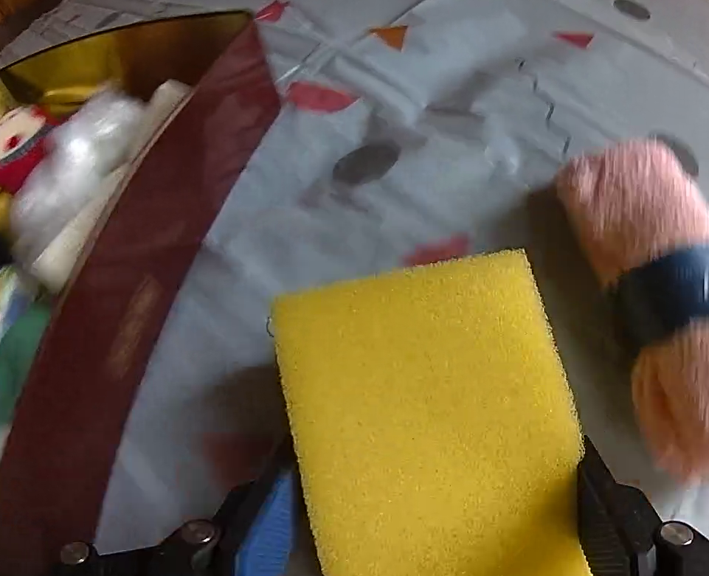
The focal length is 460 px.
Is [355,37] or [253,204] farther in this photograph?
[355,37]

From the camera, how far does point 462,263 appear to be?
0.381ft

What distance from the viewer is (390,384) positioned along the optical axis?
3.97 inches

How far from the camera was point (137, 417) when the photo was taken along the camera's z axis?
15.0 cm

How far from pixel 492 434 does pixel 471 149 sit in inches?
5.03

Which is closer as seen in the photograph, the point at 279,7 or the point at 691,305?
the point at 691,305

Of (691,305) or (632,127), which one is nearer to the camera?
(691,305)

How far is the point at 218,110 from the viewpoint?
0.165 m

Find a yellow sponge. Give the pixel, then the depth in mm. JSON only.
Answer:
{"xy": [440, 456], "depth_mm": 93}

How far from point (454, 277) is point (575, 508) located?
65mm

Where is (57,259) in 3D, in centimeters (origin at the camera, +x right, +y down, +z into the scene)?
(-10.4, -1.2, 13.3)

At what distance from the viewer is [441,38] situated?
0.745ft

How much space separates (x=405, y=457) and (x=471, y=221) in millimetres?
101

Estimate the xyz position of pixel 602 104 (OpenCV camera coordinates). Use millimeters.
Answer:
(120, -96, 191)

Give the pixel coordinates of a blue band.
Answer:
[676,302]

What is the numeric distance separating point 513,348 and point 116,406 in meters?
0.133

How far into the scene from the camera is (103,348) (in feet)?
0.434

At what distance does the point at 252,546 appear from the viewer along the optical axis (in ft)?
0.254

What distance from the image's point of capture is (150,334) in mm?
158

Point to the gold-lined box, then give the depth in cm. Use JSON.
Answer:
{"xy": [144, 250], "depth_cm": 14.6}
